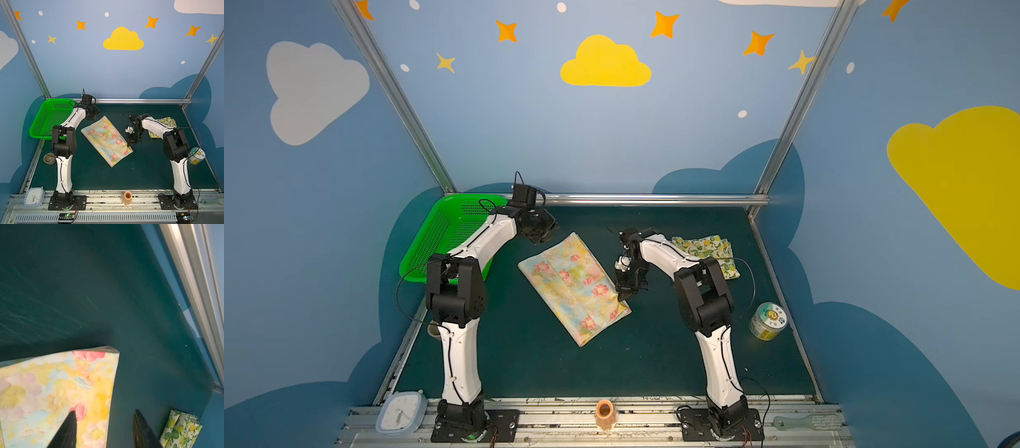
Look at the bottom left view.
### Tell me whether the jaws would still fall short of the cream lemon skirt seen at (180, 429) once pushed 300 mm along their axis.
no

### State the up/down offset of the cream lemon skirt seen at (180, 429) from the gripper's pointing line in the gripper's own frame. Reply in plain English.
Approximately 307 mm down.

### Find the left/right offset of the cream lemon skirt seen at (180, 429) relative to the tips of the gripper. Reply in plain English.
Should be 211 mm right.

